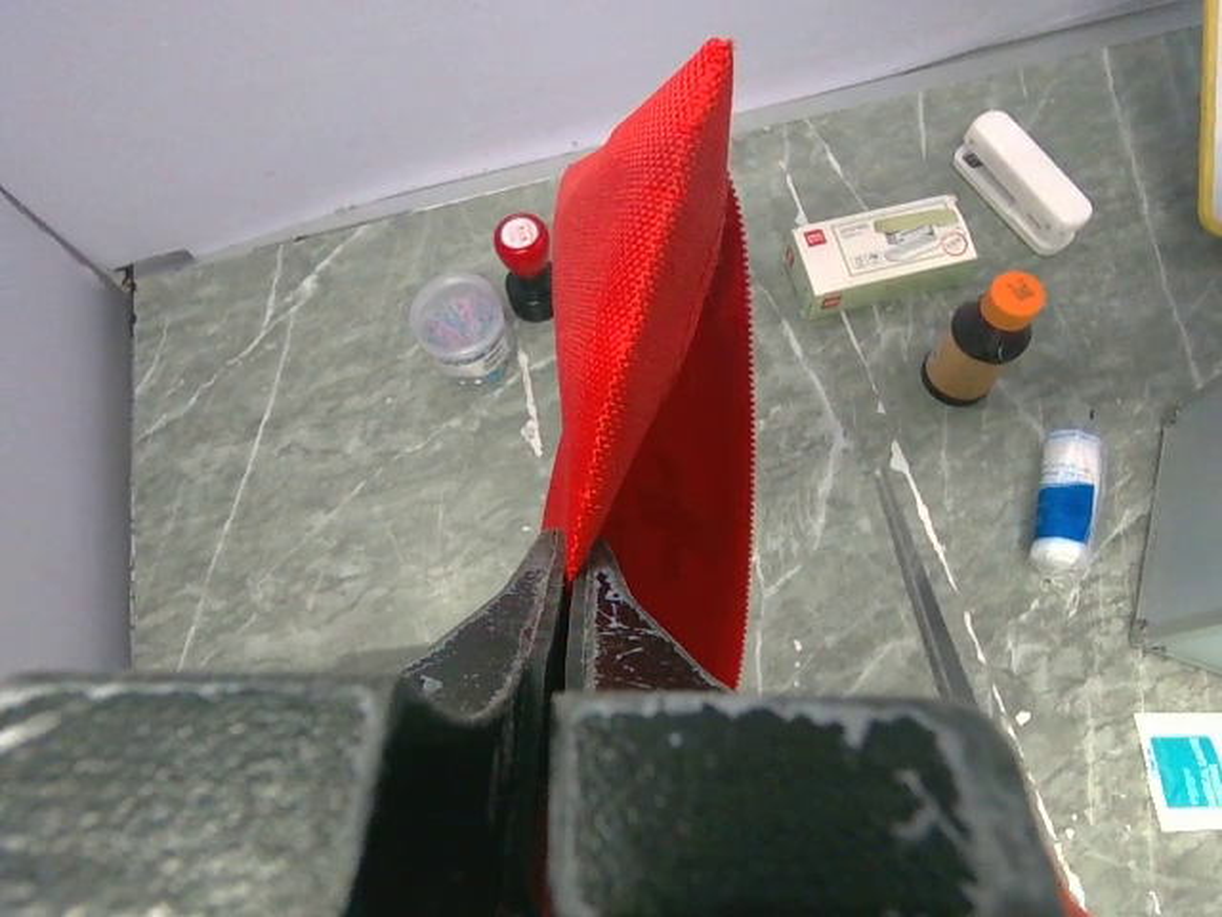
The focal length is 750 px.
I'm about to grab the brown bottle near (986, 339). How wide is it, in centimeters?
about 4.2 cm
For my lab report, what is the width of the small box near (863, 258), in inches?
about 2.4 in
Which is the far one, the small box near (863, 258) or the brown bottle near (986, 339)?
the small box
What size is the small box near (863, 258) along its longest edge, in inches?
about 4.6 in
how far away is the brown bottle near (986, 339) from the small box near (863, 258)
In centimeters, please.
about 10.4 cm
